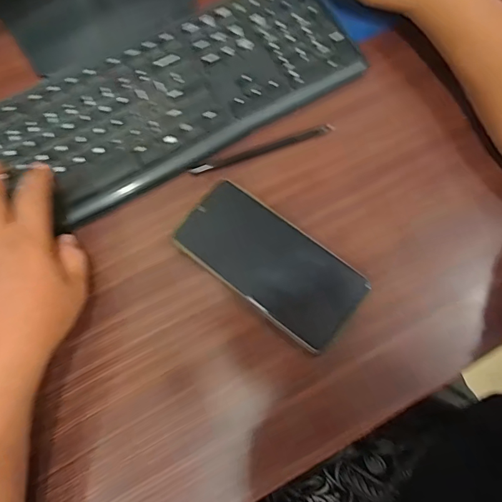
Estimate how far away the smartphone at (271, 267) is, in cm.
36.3
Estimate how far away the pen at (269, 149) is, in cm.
41.0
